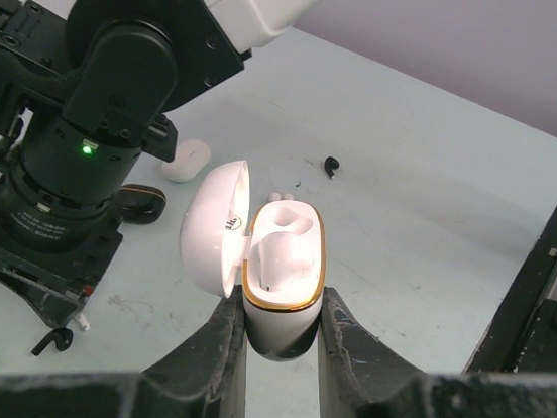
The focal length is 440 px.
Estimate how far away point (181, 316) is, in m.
0.373
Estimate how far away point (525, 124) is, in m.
0.704
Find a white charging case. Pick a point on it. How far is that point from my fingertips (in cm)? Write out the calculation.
Where the fingertips would meet: pixel (288, 295), depth ≈ 14.9 cm
White charging case: pixel (272, 246), depth ≈ 11.3 cm
Ahead = object depth − fingertip depth = 11.3 − 14.9 = -3.6 cm
Right of the fingertips ≈ -0.3 cm
Down from the fingertips ≈ -1.7 cm
Straight-line distance = √(ahead² + right² + down²) = √((-3.6)² + (-0.3)² + (-1.7)²) = 4.0 cm
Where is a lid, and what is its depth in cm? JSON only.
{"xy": [213, 241], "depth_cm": 10.7}
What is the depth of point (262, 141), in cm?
56.0
